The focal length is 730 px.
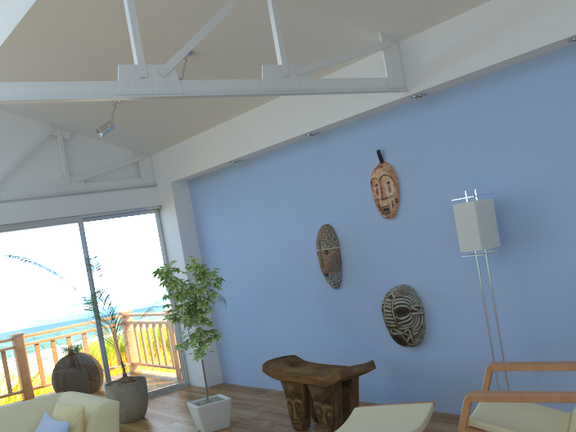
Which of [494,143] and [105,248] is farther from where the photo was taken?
[105,248]

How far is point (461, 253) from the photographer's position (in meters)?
4.79

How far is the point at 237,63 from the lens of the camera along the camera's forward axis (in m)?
5.42

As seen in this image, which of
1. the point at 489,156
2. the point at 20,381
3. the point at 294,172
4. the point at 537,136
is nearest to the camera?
the point at 537,136

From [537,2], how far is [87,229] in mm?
5176

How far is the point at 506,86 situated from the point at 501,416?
6.58 feet

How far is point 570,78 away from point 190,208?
4647 mm

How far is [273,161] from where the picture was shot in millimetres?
6450

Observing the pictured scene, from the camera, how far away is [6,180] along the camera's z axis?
7.16m

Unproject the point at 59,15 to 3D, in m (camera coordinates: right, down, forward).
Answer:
(-1.56, -1.37, 5.09)

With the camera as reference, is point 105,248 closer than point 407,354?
No

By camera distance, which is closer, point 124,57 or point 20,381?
point 124,57

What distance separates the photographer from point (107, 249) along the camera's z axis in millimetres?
7661

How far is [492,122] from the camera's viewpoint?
4.46 metres

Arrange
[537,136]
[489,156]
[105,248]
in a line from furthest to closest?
[105,248]
[489,156]
[537,136]

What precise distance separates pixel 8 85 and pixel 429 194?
9.17 feet

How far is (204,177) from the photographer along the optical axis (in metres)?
7.51

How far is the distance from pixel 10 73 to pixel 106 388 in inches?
113

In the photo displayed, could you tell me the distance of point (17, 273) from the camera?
708cm

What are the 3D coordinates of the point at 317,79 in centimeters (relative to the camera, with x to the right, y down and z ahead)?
(18, -80, 433)

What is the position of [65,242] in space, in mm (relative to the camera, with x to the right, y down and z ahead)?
(-2240, 271, 7369)

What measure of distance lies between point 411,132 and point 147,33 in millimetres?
1964

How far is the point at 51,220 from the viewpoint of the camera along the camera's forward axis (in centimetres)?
729
